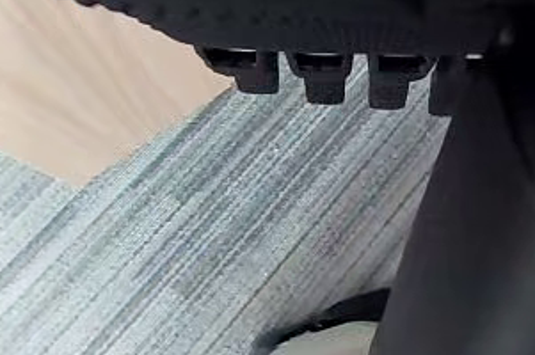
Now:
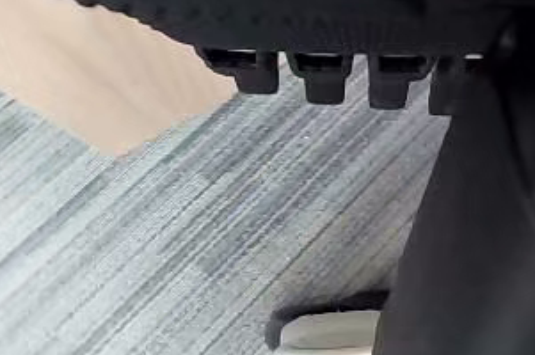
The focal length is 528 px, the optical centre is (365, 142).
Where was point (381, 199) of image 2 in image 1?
[355, 206]
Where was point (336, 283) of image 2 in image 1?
[316, 295]
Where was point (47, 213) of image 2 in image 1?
[15, 248]
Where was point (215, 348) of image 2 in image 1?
out of view
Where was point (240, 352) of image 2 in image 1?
out of view
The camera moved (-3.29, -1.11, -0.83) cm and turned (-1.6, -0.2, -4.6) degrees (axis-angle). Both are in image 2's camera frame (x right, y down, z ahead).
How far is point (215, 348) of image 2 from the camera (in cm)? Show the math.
In image 1: out of view, so can't triangulate
Depth by eye ≈ 58.0 cm
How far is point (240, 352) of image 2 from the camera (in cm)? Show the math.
In image 1: out of view, so can't triangulate
Depth by eye ≈ 58.0 cm
